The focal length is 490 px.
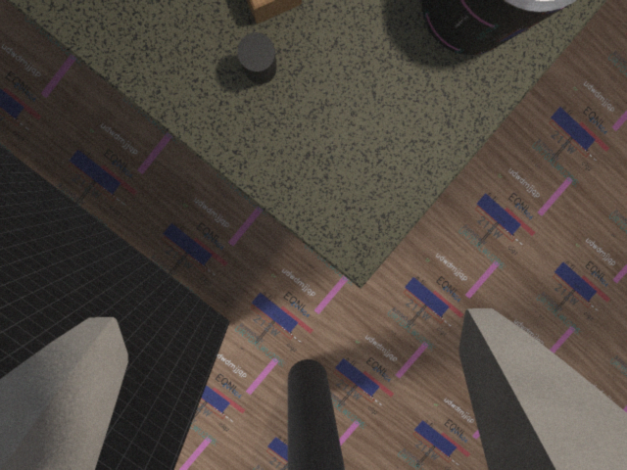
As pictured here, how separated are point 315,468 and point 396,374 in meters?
0.46

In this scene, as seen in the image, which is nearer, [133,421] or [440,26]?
[440,26]

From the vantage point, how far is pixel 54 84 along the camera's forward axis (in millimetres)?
994

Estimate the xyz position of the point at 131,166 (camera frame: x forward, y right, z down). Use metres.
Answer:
(1.024, -0.382, -0.143)

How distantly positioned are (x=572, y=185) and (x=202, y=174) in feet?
2.66

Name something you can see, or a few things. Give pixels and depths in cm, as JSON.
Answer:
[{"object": "cylinder", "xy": [258, 58], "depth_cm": 31.3}]

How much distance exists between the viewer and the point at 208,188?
40.88 inches

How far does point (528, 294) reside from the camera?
1.11 meters

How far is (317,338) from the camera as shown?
109.5cm

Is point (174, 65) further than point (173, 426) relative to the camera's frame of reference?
No

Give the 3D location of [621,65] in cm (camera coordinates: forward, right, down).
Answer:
(104.8, 66.2, -36.5)

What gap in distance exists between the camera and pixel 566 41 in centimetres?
36.8

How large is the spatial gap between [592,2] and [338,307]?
2.665 feet

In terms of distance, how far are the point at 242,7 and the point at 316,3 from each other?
5.4 centimetres

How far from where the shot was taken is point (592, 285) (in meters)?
1.11

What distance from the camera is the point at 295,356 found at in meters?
1.10

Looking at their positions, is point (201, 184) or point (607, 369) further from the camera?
point (607, 369)

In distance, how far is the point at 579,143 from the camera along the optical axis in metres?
1.07
